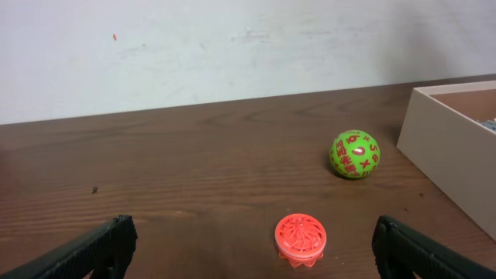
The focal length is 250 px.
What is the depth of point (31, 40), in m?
0.489
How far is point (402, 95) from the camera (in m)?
0.580
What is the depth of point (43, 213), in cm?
33.7
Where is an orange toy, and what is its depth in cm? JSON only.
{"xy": [300, 232], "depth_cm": 25.9}
